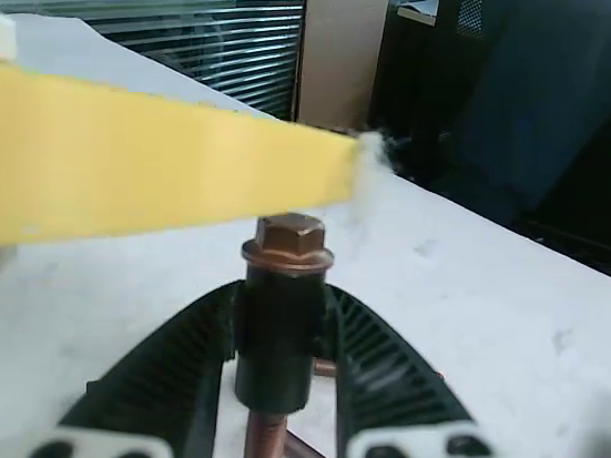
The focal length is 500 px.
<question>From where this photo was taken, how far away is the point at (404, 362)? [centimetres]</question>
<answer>9.9 centimetres</answer>
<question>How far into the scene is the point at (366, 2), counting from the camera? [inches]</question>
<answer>45.1 inches</answer>
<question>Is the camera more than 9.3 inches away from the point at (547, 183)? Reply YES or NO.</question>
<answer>YES</answer>
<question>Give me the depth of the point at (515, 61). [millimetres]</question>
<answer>439 millimetres</answer>
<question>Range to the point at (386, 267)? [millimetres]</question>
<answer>355 millimetres</answer>
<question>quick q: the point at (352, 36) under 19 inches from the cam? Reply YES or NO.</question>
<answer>NO</answer>
